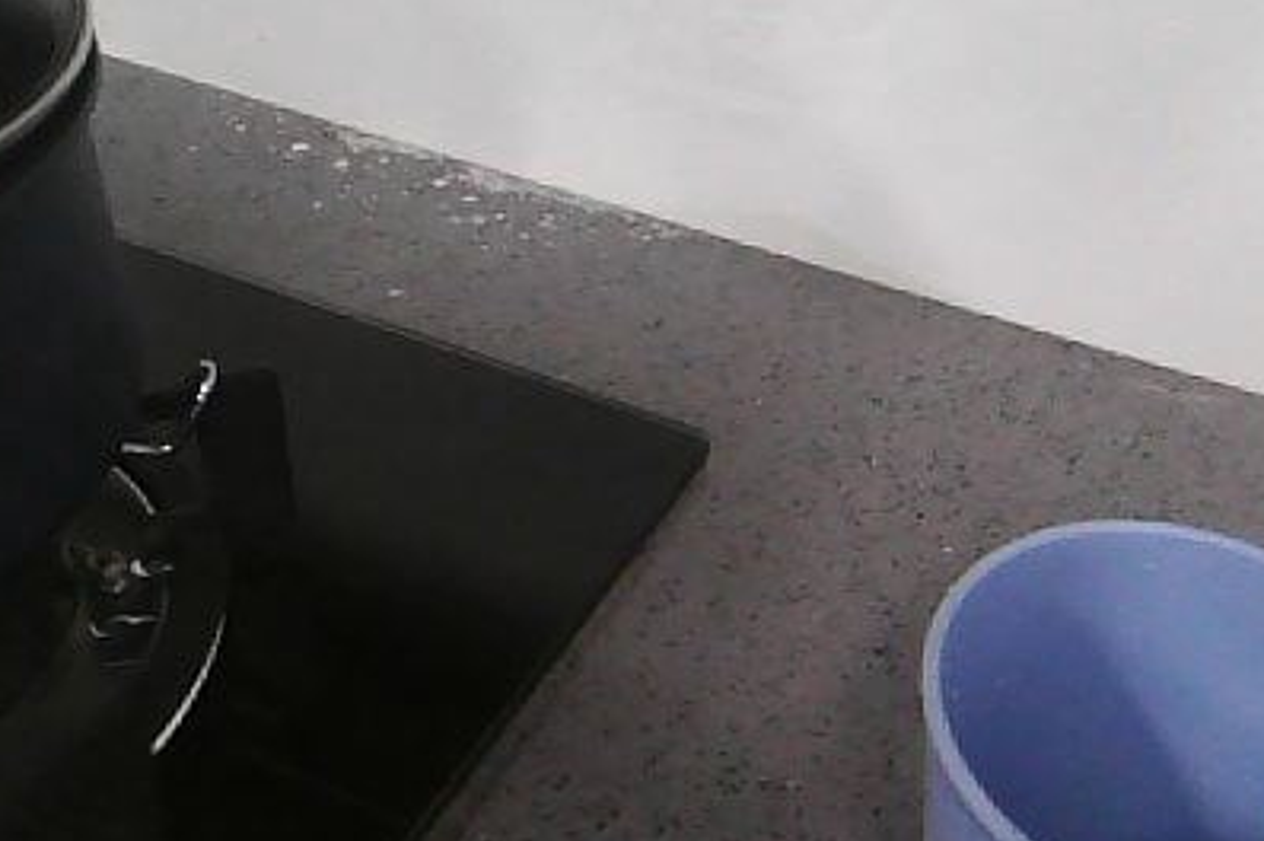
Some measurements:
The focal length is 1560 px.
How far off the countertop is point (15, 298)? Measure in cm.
12.5

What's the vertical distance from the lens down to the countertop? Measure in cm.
29.9

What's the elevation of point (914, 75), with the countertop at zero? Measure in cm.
7.7

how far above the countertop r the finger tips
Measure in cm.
20.2

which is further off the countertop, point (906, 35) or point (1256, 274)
point (906, 35)

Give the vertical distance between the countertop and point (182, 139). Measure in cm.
0.0

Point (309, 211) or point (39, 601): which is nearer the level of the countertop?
point (309, 211)

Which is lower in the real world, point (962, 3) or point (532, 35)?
point (532, 35)

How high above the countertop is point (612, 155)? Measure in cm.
1.8

